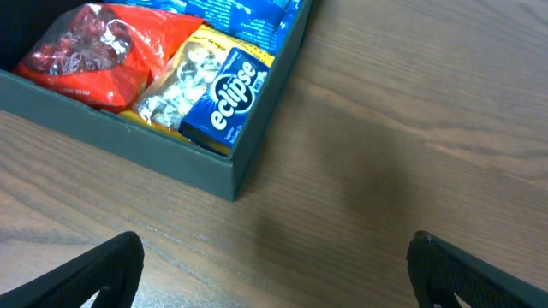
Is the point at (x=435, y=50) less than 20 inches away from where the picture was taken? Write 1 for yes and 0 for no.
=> 1
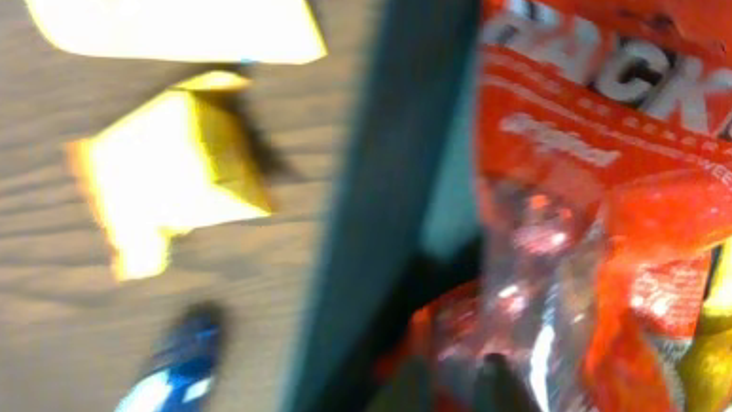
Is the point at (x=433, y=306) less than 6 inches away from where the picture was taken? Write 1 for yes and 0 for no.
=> 0
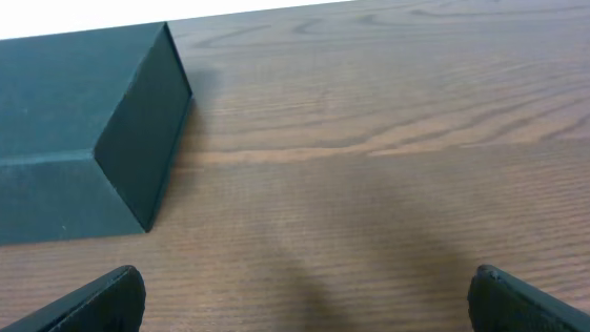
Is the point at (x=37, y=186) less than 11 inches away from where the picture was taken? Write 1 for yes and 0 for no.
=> 1
